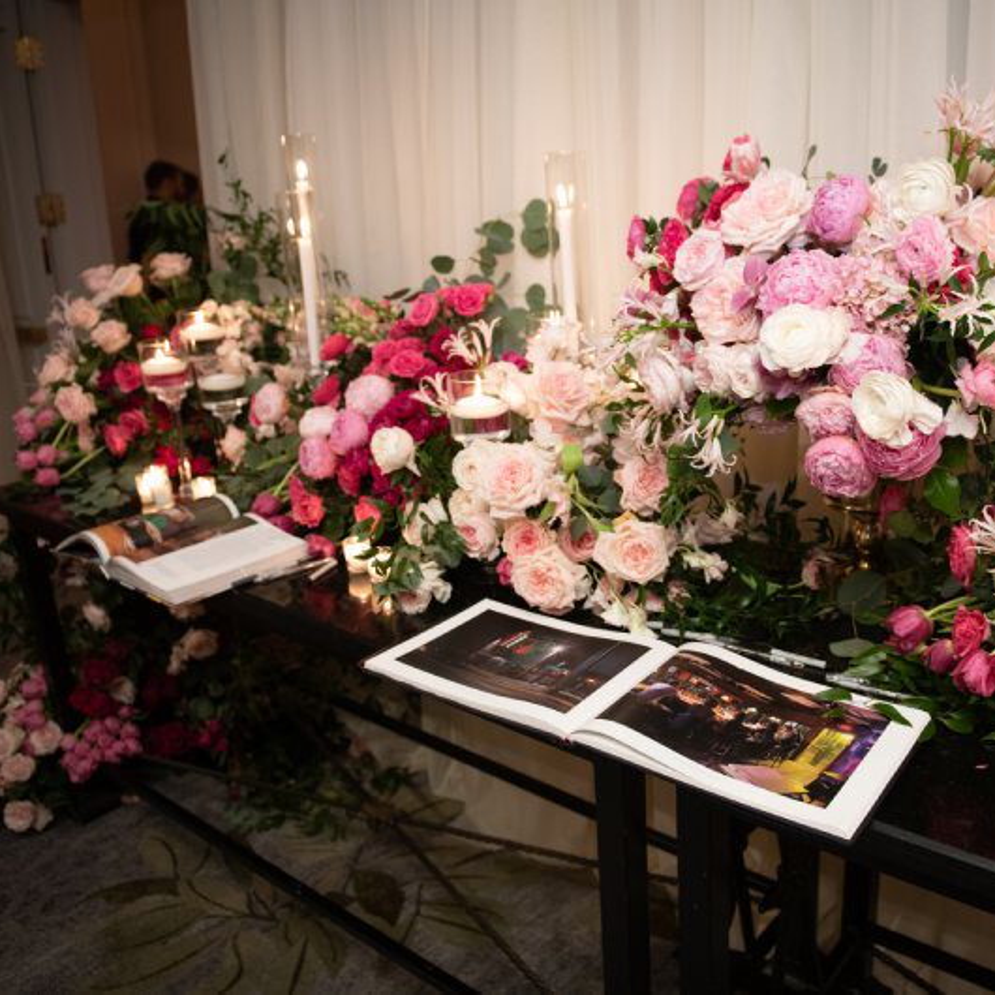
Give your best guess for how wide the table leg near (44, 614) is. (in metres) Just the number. 0.06
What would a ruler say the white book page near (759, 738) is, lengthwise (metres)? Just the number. 0.31
